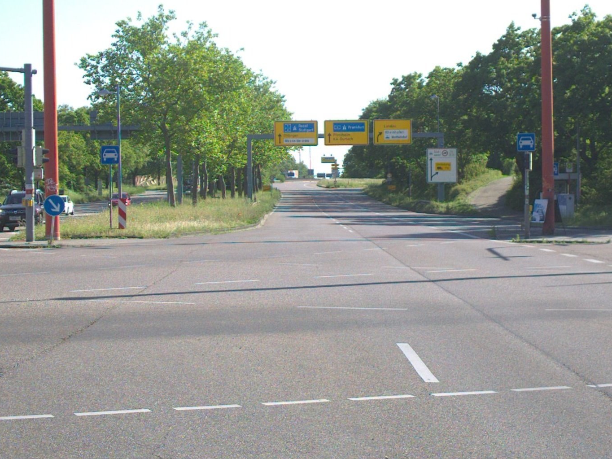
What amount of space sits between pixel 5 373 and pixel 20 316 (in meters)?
5.95

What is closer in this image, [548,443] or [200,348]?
[548,443]

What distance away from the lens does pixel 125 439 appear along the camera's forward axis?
32.2 feet

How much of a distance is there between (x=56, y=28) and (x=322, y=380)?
120ft

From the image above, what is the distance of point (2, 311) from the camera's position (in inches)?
771

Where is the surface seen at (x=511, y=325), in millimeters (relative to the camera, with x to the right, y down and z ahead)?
(2372, 1100, 17822)

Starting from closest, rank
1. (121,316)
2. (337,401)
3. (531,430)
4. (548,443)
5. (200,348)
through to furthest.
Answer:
(548,443)
(531,430)
(337,401)
(200,348)
(121,316)

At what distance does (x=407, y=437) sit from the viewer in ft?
32.4

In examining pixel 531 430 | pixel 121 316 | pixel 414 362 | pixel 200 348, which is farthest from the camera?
pixel 121 316

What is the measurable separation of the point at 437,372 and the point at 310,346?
8.15 feet

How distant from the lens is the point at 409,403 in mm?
11472

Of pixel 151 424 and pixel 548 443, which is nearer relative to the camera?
pixel 548 443

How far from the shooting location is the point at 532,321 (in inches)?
736

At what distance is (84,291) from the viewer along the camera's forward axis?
23169 millimetres

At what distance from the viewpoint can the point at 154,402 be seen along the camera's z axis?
37.4 feet

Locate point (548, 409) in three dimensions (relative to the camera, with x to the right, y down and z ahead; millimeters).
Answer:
(1763, 1298, 11222)

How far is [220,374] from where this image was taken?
13.0 m

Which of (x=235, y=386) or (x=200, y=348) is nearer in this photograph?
(x=235, y=386)

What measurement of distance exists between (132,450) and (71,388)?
2775 millimetres

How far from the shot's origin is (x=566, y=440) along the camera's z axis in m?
9.83

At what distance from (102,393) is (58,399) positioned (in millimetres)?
412

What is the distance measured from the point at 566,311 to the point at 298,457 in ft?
36.8

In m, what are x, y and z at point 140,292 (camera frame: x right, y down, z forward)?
(-2.49, 0.94, 23.08)
